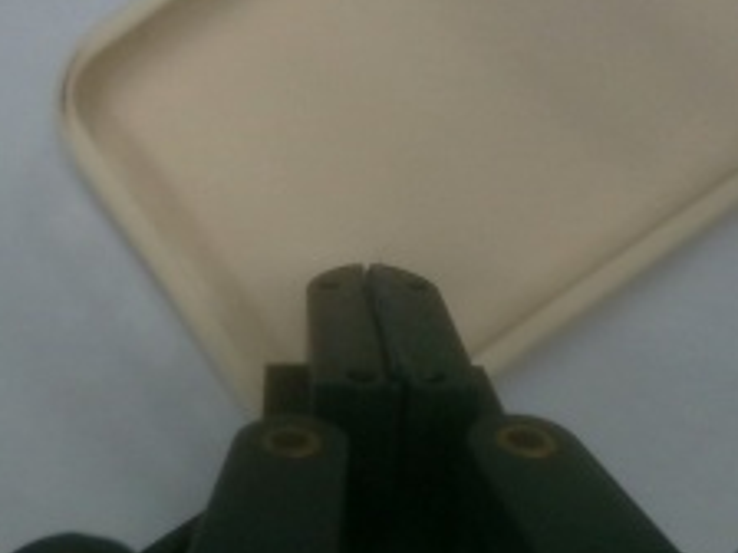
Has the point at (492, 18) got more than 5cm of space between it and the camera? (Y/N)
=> Y.
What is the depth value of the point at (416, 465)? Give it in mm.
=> 75mm.
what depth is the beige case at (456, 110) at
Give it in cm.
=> 12.6cm.
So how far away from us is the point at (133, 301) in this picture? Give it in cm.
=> 12.0cm.
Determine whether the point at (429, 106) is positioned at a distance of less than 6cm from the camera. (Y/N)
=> N.
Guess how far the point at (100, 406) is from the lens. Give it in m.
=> 0.119m.
